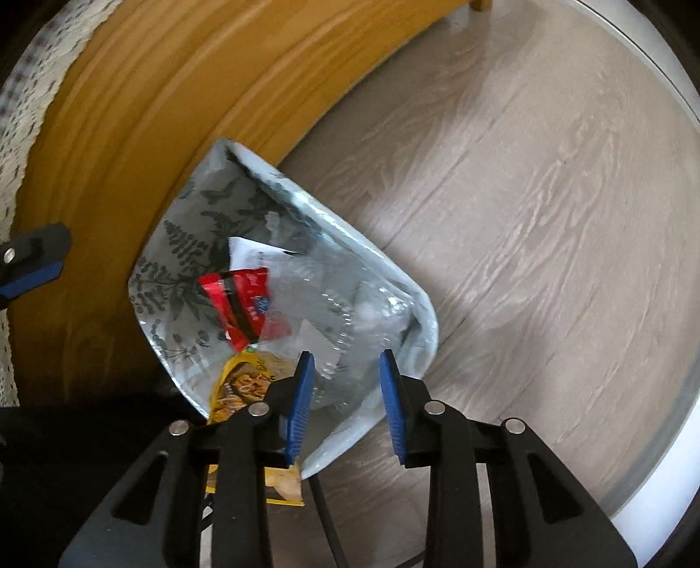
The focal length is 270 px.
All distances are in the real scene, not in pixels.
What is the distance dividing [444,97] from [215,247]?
0.410 m

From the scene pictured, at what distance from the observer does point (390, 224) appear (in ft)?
1.152

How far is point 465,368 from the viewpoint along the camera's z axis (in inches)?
12.80

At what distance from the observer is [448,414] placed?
0.074m

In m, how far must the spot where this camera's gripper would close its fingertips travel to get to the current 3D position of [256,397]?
0.135

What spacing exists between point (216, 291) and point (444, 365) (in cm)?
28.9

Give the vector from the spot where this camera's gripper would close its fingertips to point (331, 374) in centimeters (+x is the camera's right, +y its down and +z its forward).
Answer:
(-1.8, 5.2, 14.5)

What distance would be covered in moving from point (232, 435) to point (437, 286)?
31.3 centimetres

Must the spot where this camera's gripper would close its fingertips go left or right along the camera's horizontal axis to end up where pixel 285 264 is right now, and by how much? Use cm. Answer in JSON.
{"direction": "left", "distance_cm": 6.0}

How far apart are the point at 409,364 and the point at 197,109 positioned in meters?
0.274

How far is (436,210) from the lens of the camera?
33.6 centimetres

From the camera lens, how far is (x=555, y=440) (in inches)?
11.07

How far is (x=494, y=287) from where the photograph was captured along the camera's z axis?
316mm

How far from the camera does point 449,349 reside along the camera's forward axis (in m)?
0.331

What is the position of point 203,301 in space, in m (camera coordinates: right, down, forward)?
(-0.188, 0.015, 0.318)

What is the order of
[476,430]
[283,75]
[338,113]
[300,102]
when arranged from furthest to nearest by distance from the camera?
[338,113], [300,102], [283,75], [476,430]

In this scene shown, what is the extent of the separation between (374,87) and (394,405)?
1.541 feet

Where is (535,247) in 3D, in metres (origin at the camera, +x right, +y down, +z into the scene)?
(0.257, -0.059, 0.300)

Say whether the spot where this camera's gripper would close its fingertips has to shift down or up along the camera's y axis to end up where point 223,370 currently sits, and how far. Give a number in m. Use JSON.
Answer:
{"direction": "down", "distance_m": 0.046}

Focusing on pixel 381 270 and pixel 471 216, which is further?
pixel 471 216

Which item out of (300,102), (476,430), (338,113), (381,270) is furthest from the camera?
(338,113)

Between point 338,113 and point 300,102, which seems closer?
point 300,102

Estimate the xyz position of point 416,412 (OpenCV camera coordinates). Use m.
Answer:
(0.023, 0.040, 0.080)

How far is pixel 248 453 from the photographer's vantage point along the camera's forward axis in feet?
0.191

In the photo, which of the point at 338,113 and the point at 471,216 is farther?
the point at 338,113

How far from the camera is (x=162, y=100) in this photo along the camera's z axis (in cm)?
13.7

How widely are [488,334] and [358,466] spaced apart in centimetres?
27.9
